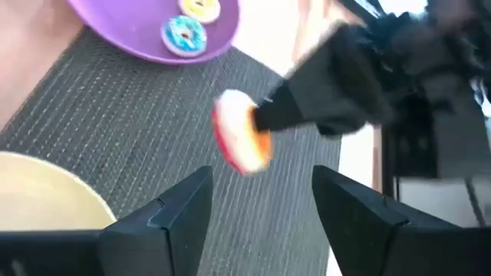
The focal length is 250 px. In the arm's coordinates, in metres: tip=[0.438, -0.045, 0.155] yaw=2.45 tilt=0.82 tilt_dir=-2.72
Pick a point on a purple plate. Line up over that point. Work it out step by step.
Purple plate: pixel (126, 21)
Spot straight below the gripper: (185, 209)
Offset right in the picture: about -0.084 m
Offset up in the picture: about 0.190 m
Picture right, in the arm's axes = (cos(yaw), sin(yaw)) = (cos(2.45), sin(2.45)) = (-0.770, 0.638)
Picture up, in the arm's axes = (-sin(yaw), cos(yaw)) = (-0.638, -0.770)
Move = offset right * picture right + offset up * picture up = -0.084 * (-0.770, 0.638) + 0.190 * (-0.638, -0.770) = (-0.057, -0.200) m
Goal = tip + move = (0.438, -0.045) + (-0.057, -0.200) = (0.381, -0.245) m
Length of the move = sqrt((-0.057)^2 + (-0.200)^2) = 0.208 m
Lined up before moving (within 0.02 m)? 0.208 >= 0.02, so no
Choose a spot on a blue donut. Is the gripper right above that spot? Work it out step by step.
Blue donut: pixel (182, 31)
Spot straight below the gripper: (185, 209)
Offset right in the picture: about -0.027 m
Offset up in the picture: about 0.185 m
Picture right, in the arm's axes = (cos(yaw), sin(yaw)) = (cos(2.45), sin(2.45)) = (-0.770, 0.638)
Picture up, in the arm's axes = (-sin(yaw), cos(yaw)) = (-0.638, -0.770)
Move = offset right * picture right + offset up * picture up = -0.027 * (-0.770, 0.638) + 0.185 * (-0.638, -0.770) = (-0.097, -0.160) m
Goal = tip + move = (0.438, -0.045) + (-0.097, -0.160) = (0.341, -0.205) m
Length of the move = sqrt((-0.097)^2 + (-0.160)^2) = 0.187 m
Lined up (within 0.02 m)? 0.187 >= 0.02, so no
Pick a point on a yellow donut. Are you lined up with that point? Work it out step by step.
Yellow donut: pixel (203, 12)
Spot straight below the gripper: (185, 209)
Offset right in the picture: about -0.005 m (measured in the arm's xy plane; from this camera angle, the point appears right of the landing spot)
Offset up in the picture: about 0.228 m
Picture right, in the arm's axes = (cos(yaw), sin(yaw)) = (cos(2.45), sin(2.45)) = (-0.770, 0.638)
Picture up, in the arm's axes = (-sin(yaw), cos(yaw)) = (-0.638, -0.770)
Move = offset right * picture right + offset up * picture up = -0.005 * (-0.770, 0.638) + 0.228 * (-0.638, -0.770) = (-0.142, -0.179) m
Goal = tip + move = (0.438, -0.045) + (-0.142, -0.179) = (0.296, -0.224) m
Length of the move = sqrt((-0.142)^2 + (-0.179)^2) = 0.228 m
Lined up (within 0.02 m)? 0.228 >= 0.02, so no
